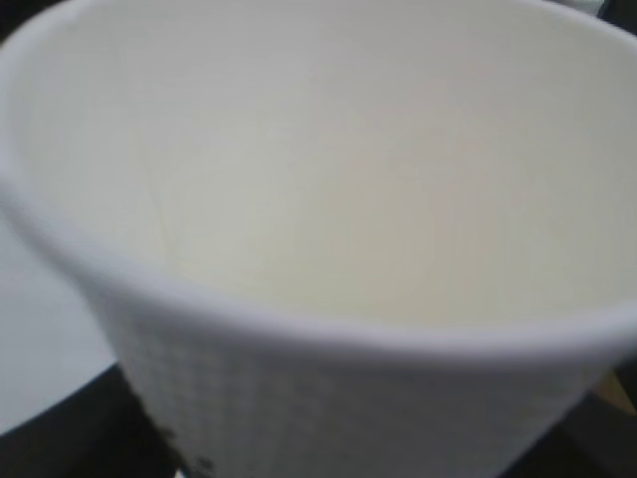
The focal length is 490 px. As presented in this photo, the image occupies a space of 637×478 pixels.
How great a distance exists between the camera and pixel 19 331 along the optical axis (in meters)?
0.275

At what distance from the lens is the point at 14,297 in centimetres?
29.4

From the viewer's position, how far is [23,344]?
0.880ft

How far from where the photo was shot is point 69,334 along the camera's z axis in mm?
275

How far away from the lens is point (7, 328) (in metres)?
0.276

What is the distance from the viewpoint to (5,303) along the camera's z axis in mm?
290
